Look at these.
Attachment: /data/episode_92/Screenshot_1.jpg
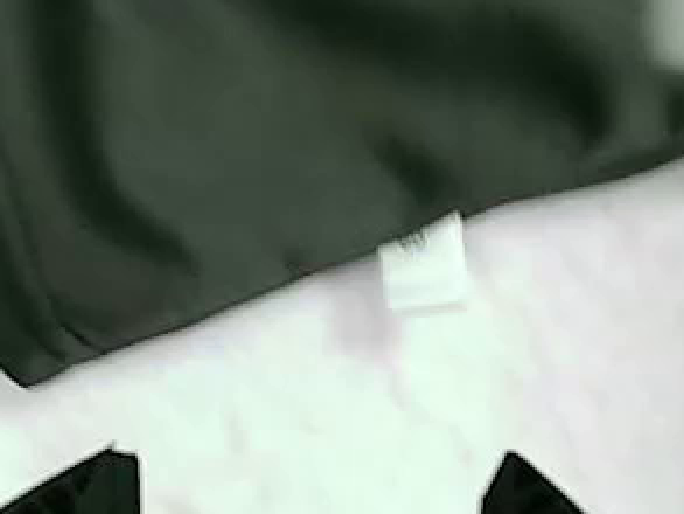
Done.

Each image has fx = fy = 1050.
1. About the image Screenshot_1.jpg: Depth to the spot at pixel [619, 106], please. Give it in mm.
201 millimetres
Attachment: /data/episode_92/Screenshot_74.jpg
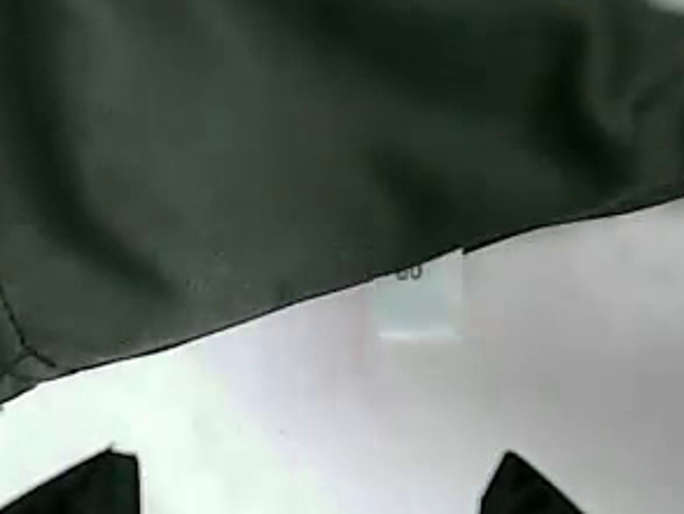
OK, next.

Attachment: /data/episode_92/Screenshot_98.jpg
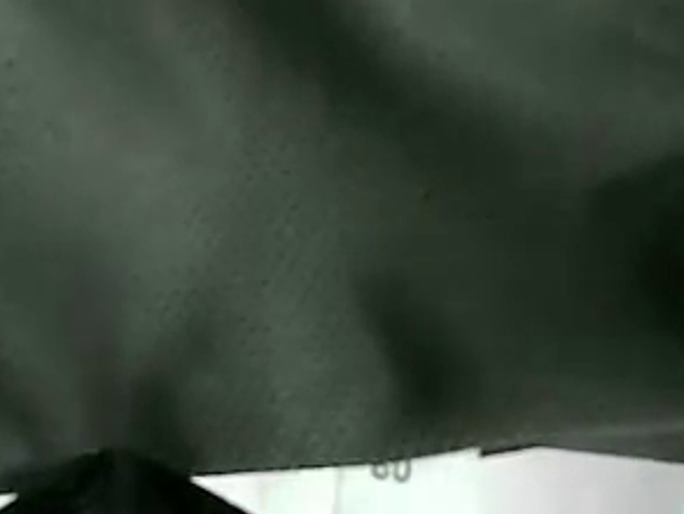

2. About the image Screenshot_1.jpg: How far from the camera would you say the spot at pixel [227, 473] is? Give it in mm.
223 millimetres
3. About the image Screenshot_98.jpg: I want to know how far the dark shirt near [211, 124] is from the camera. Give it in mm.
111 millimetres
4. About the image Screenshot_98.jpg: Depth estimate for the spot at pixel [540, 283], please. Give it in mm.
122 millimetres
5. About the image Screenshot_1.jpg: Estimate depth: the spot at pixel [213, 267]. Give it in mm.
200 millimetres
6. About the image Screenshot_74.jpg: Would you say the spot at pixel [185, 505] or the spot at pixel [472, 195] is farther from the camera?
the spot at pixel [185, 505]
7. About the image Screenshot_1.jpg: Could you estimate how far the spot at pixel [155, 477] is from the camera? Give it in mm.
222 millimetres
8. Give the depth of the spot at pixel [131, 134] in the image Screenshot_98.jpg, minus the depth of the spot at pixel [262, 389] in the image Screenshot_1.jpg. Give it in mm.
-113 millimetres
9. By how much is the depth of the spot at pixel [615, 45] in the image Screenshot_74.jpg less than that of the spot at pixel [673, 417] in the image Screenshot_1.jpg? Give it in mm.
42 millimetres
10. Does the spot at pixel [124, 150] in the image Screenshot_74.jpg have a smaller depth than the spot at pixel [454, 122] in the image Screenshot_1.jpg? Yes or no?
yes
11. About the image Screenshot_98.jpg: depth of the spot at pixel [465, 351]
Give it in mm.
121 millimetres
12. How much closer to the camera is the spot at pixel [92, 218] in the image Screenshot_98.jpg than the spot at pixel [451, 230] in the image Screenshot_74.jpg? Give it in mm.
77 millimetres
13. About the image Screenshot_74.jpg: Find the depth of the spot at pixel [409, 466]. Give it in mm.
222 millimetres
